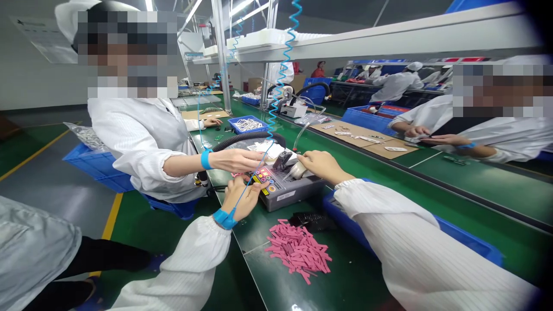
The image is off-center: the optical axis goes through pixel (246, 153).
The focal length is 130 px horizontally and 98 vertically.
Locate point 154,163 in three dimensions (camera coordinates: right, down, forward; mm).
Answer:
(-232, 35, 340)

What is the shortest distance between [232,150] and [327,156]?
23.5 cm

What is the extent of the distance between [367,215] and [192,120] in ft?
3.13

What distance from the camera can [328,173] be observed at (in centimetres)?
29.2

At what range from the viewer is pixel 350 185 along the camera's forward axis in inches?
9.69

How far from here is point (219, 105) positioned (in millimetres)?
1509

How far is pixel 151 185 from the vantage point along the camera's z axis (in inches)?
14.91

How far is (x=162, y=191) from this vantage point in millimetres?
783

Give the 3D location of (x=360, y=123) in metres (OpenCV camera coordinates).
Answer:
(1.454, -0.501, 1.719)

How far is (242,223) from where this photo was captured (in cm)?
36.2

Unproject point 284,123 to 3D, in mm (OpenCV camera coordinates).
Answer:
(343, -361, 1209)

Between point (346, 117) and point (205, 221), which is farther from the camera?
point (346, 117)

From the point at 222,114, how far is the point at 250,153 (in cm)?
99.8

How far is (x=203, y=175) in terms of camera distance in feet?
1.75

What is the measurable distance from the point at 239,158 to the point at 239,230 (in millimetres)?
265

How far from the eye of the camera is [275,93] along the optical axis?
1.55m

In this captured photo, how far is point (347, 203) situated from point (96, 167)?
62.80 inches

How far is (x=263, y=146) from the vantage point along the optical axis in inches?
19.30

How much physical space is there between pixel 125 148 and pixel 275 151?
1.424 ft
